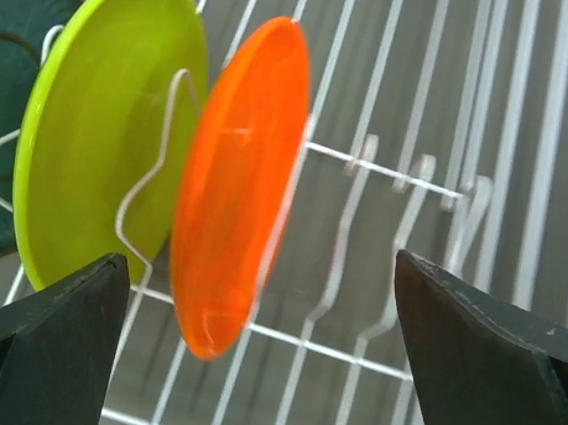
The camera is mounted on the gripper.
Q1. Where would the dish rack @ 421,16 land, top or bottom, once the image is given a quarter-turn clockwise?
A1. bottom

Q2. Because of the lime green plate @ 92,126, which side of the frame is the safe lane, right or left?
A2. right

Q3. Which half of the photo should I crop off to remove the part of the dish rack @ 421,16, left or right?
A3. right

